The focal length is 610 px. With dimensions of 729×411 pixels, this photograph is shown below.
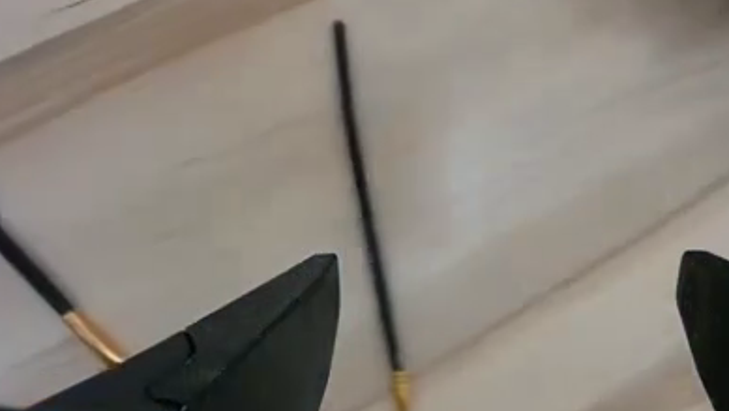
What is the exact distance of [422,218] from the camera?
0.729 ft

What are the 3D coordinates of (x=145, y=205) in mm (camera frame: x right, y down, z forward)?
(-69, 0, 209)

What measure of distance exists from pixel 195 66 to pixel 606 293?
175 mm

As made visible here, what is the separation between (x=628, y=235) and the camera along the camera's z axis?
23.5cm

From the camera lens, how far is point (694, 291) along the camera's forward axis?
0.312 feet

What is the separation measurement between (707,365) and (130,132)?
0.178m

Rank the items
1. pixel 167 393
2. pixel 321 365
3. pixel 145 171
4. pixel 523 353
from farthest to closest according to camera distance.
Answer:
pixel 523 353, pixel 145 171, pixel 321 365, pixel 167 393

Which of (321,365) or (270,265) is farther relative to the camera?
(270,265)

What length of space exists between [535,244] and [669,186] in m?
0.064

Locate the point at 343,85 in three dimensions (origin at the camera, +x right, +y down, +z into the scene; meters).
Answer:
(-0.006, -0.042, 0.211)

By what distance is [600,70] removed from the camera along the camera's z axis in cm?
22.3

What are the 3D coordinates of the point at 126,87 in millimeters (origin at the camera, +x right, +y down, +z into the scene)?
(-74, -38, 202)

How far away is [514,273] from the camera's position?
0.230 m

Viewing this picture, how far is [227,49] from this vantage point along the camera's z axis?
204mm

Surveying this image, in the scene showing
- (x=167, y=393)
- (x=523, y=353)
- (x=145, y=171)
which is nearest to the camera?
(x=167, y=393)

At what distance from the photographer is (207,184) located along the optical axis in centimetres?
21.0

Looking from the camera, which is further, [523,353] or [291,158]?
[523,353]

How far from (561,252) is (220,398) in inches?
7.39

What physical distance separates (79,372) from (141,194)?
61 mm

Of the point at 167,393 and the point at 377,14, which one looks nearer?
the point at 167,393

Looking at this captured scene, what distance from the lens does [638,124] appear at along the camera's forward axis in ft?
0.751

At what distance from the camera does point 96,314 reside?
8.35 inches
